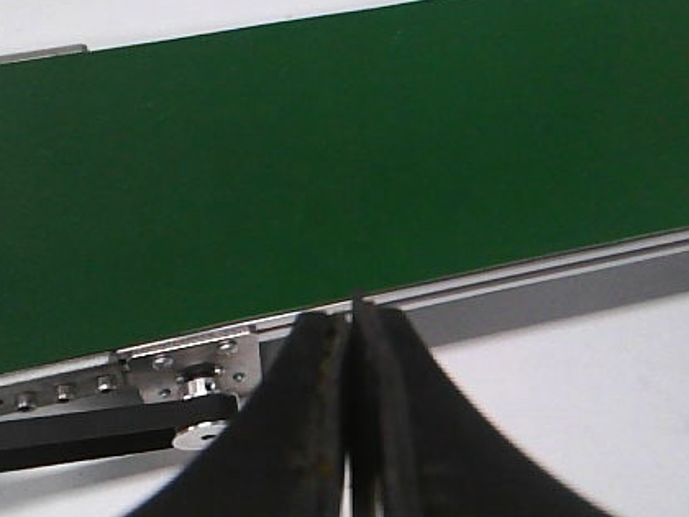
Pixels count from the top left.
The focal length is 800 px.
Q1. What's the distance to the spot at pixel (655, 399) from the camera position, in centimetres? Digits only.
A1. 37.4

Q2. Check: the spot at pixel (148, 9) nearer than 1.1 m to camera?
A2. yes

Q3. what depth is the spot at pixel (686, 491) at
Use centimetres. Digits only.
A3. 35.6

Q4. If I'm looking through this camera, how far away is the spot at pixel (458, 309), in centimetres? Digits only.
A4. 39.1

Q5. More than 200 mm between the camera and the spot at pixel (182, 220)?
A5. yes

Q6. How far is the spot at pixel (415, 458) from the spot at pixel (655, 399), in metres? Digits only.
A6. 0.326

